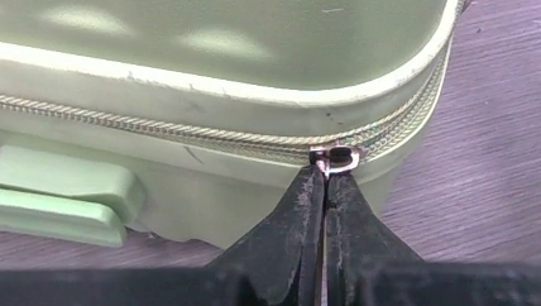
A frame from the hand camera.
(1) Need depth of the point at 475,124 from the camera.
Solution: It's 29.4cm away.
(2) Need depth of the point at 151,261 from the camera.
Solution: It's 26.3cm away.
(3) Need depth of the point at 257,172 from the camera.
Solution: It's 15.4cm away.
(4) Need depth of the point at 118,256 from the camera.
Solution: It's 26.5cm away.
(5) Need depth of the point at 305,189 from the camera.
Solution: It's 12.9cm away.
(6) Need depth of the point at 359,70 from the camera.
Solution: It's 12.1cm away.
